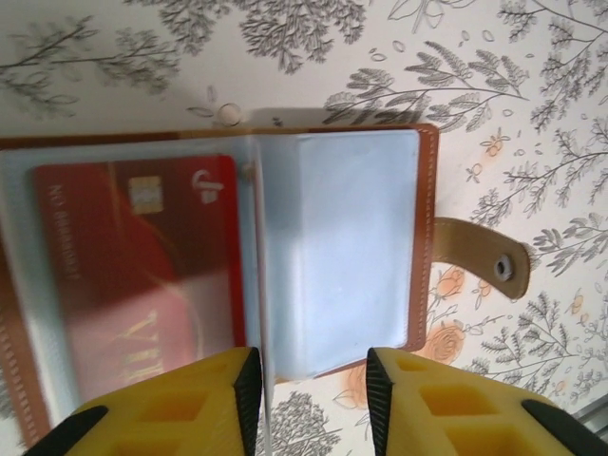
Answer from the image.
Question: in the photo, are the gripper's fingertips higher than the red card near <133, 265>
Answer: no

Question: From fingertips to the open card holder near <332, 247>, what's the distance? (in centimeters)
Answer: 5.3 centimeters

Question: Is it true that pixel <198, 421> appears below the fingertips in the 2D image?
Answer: yes

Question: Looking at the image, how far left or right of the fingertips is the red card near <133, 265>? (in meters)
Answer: left 0.054 meters

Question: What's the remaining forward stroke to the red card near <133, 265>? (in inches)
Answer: 1.0 inches

